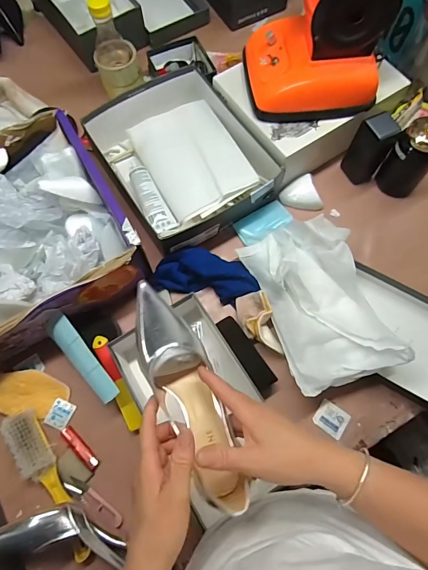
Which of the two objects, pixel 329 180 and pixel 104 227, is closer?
pixel 104 227

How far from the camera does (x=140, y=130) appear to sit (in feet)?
2.39

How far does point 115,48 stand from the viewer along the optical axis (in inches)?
28.40

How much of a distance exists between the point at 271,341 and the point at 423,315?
283 mm

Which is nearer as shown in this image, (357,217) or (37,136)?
(37,136)

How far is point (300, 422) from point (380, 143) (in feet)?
1.63

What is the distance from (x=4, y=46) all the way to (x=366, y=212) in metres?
0.91

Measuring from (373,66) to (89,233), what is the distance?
1.759 feet

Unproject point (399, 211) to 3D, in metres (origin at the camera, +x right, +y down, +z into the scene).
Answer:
(0.365, -0.144, 0.711)

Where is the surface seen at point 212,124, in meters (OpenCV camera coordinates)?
(-0.002, -0.316, 0.708)

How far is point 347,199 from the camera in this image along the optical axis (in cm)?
72.3

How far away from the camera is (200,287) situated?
0.66 metres

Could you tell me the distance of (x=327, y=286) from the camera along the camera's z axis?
24.07 inches

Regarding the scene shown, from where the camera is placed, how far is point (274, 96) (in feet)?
2.02

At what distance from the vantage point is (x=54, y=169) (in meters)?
0.61

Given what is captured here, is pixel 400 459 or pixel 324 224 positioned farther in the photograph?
pixel 400 459

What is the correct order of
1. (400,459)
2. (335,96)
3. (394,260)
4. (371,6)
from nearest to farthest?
1. (371,6)
2. (335,96)
3. (394,260)
4. (400,459)

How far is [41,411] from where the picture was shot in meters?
0.59

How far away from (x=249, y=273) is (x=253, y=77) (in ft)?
1.13

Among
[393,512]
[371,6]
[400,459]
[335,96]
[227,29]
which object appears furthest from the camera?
[227,29]

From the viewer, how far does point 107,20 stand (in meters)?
0.67

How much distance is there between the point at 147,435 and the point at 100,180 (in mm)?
396

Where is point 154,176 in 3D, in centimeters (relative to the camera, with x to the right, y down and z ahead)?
(-11.6, -21.4, 71.0)
